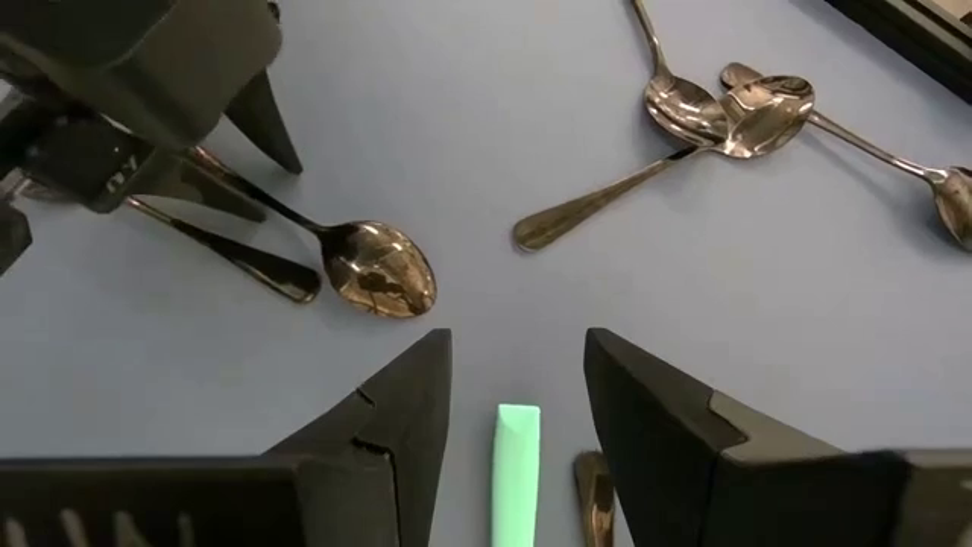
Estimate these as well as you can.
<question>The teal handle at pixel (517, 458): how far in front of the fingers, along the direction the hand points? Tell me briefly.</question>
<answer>Approximately 7.5 centimetres.</answer>
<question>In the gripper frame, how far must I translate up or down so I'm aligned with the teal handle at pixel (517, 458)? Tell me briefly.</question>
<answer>Estimate: 9.3 centimetres down.</answer>
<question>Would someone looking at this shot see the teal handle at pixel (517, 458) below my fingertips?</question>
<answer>Yes.</answer>
